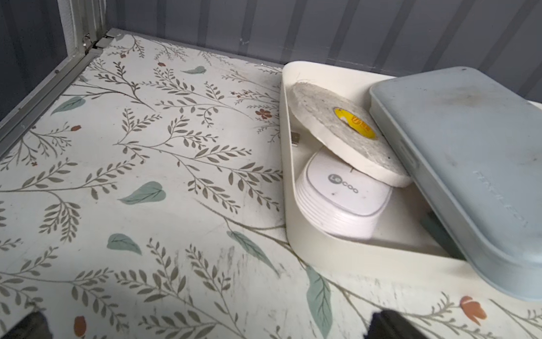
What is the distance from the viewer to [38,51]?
0.316 m

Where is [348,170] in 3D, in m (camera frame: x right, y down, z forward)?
(0.049, -0.001, 0.238)

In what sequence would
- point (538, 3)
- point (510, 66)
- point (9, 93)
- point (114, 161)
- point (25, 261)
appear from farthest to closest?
point (510, 66), point (538, 3), point (9, 93), point (114, 161), point (25, 261)

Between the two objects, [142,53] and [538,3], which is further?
[538,3]

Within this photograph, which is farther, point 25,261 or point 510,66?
point 510,66

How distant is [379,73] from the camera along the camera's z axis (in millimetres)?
436

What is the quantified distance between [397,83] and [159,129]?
0.211 metres

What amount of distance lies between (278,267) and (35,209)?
6.24 inches

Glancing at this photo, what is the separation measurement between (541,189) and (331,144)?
10.5 cm

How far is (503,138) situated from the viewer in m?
0.233

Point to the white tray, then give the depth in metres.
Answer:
[290, 152], 0.231 metres

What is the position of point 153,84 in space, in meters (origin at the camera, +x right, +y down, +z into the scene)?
(-0.117, -0.079, 0.305)

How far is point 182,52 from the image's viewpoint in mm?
356

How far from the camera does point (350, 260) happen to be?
0.686 ft

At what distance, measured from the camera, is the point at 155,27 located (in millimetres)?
400

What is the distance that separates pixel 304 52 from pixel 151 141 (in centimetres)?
24.5

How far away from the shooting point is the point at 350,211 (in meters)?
0.218

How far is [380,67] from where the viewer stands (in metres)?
0.432
